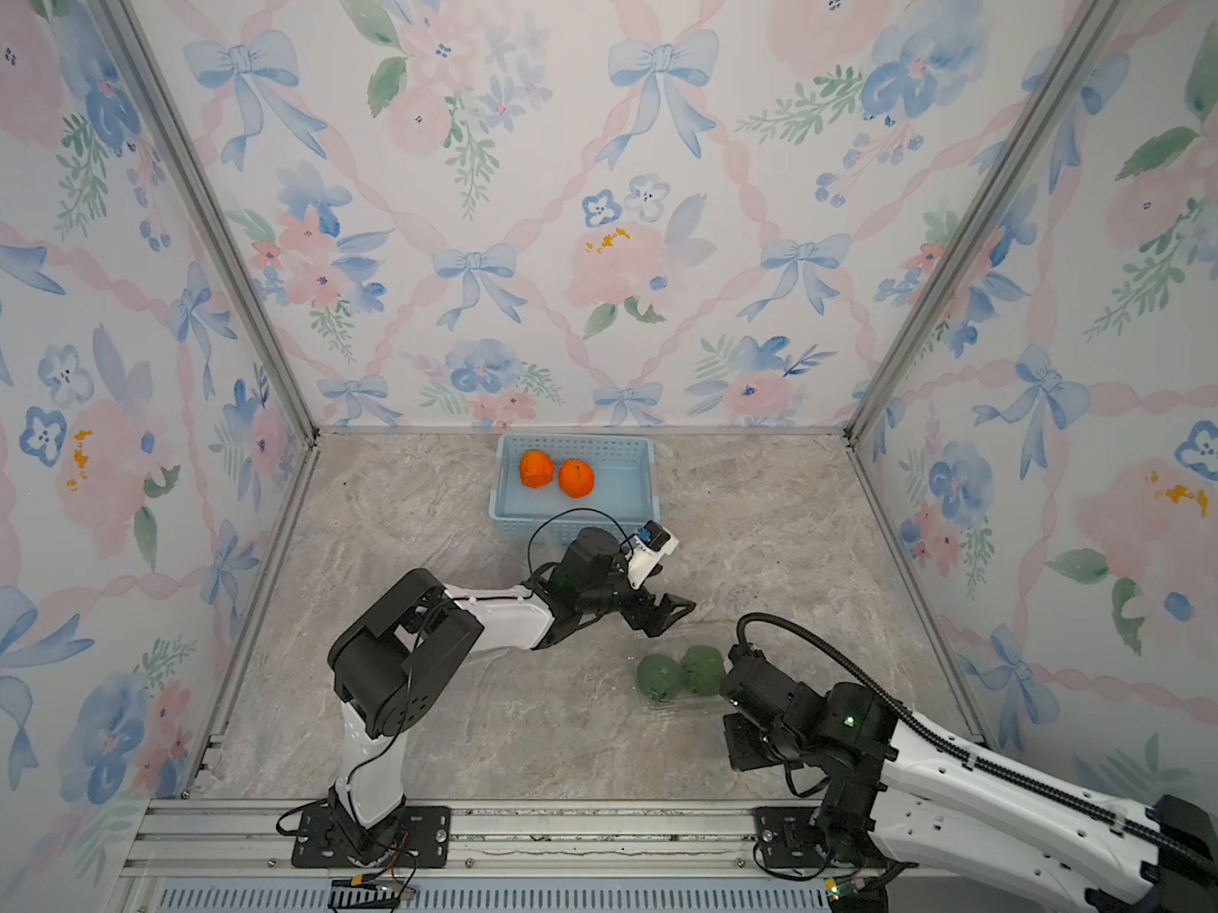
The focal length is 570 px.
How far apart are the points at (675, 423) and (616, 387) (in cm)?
17.0
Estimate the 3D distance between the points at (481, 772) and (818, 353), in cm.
96.4
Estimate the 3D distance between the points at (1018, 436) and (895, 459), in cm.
30.0
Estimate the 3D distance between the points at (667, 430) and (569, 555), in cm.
62.1
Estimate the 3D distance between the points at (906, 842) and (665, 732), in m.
0.320
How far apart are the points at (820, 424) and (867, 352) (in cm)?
20.1
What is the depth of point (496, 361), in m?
1.131
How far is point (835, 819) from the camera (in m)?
0.670
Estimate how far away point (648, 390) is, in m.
1.189
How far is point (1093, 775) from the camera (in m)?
0.722
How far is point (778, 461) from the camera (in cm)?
118.5
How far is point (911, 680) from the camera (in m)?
0.896
